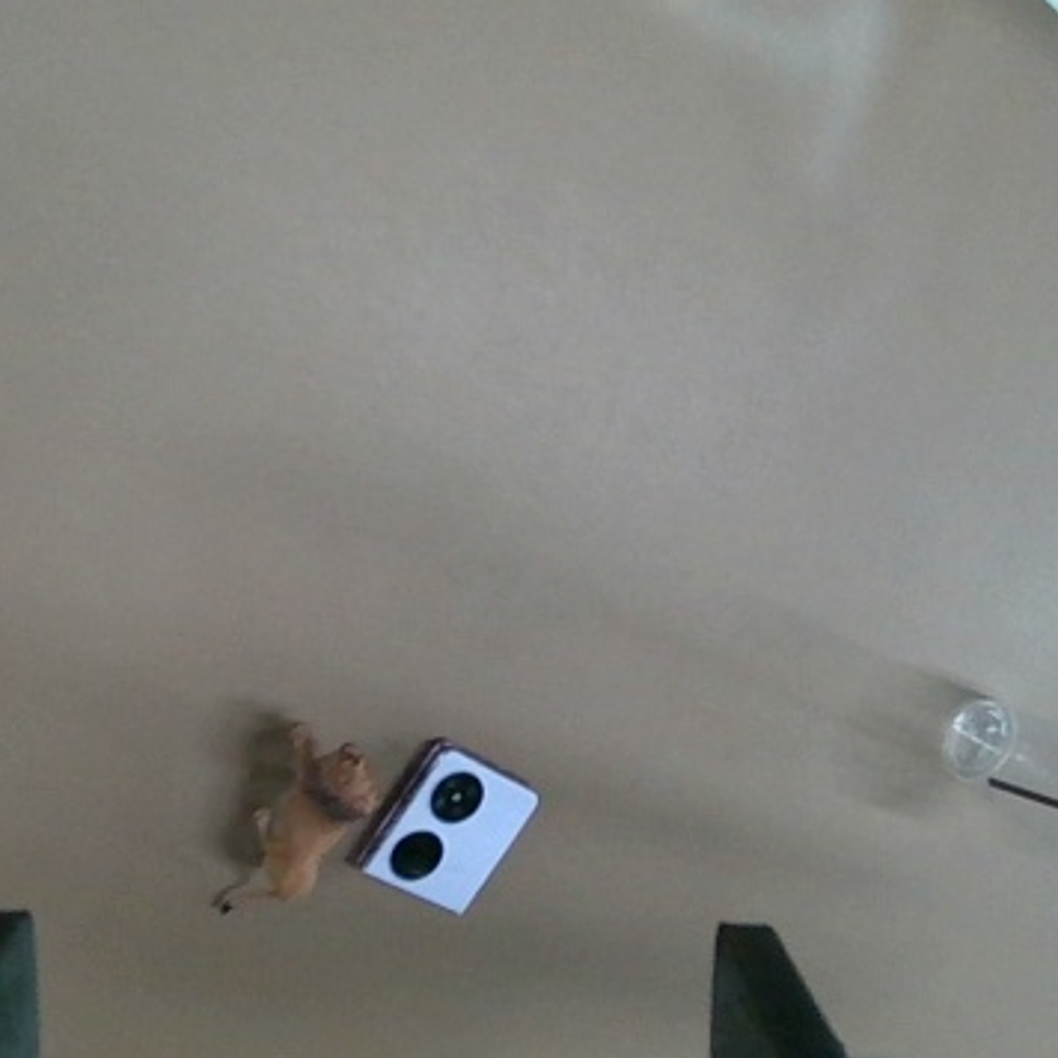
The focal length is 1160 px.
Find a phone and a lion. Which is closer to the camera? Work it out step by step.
Phone: pixel (447, 827), depth: about 63.8 cm
Lion: pixel (295, 827), depth: about 57.6 cm
Depths: 57.6 < 63.8
Answer: lion
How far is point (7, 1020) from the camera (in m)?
0.15
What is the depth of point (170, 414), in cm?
52.9
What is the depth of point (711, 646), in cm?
68.4
